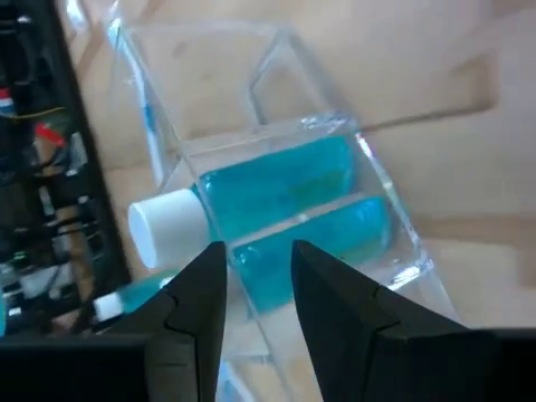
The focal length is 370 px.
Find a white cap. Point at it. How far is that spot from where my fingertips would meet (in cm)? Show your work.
Where the fingertips would meet: pixel (266, 260), depth ≈ 10.9 cm
White cap: pixel (107, 303), depth ≈ 36.2 cm
Forward = object depth - fingertip depth = 36.2 - 10.9 = 25.3 cm
Right of the fingertips ≈ -13.4 cm
Down from the fingertips ≈ 8.6 cm
Straight-line distance = √(forward² + right² + down²) = √(25.3² + (-13.4)² + 8.6²) = 29.9 cm
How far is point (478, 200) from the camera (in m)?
0.119
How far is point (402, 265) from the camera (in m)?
0.147
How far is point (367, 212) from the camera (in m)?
0.141
